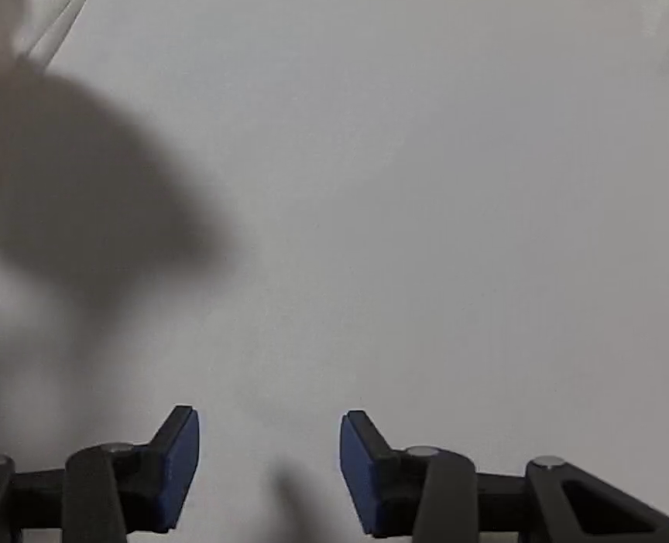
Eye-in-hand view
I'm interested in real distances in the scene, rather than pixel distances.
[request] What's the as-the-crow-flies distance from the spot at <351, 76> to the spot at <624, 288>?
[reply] Around 181 millimetres, point to point.
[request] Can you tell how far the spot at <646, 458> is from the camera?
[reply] Around 233 millimetres.
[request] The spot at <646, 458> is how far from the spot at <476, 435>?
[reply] It's about 84 millimetres.
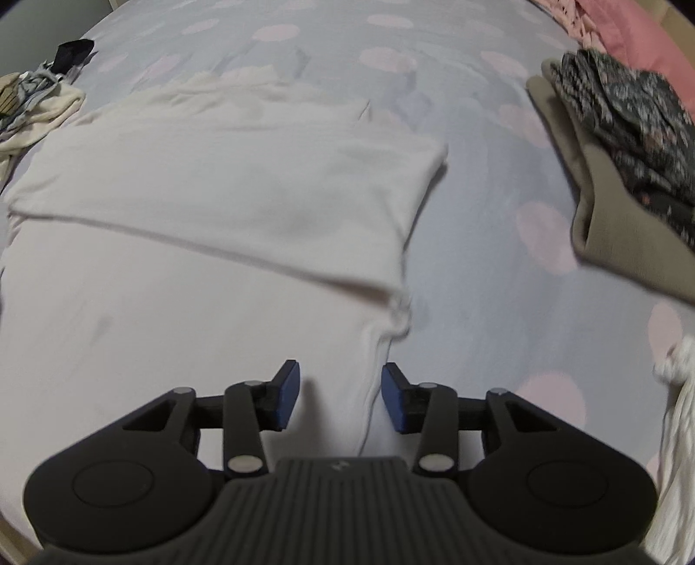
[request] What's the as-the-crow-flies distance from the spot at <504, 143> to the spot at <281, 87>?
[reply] Around 248 millimetres, point to point.
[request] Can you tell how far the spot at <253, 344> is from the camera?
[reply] Around 213 millimetres.
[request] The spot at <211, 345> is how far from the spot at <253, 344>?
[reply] It's about 32 millimetres.
